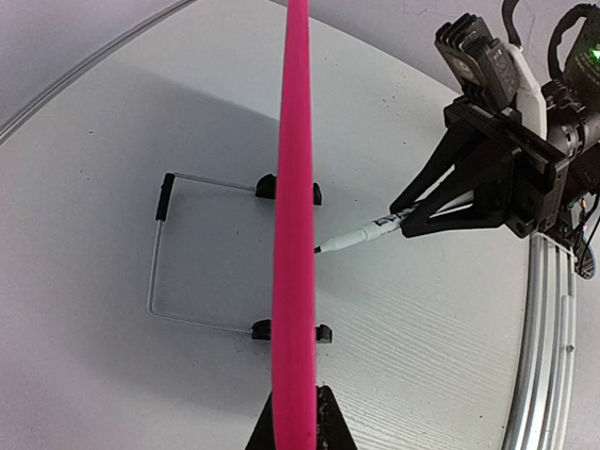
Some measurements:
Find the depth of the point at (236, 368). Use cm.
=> Roughly 30.6 centimetres.
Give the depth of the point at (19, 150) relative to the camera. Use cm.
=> Roughly 35.0 centimetres from the viewpoint.
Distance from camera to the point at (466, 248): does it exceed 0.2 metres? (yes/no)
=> yes
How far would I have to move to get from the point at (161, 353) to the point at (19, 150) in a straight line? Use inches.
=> Just about 12.2 inches.
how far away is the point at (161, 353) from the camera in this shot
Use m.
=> 0.295 metres from the camera.
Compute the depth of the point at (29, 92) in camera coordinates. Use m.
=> The point at (29, 92) sits about 0.393 metres away.
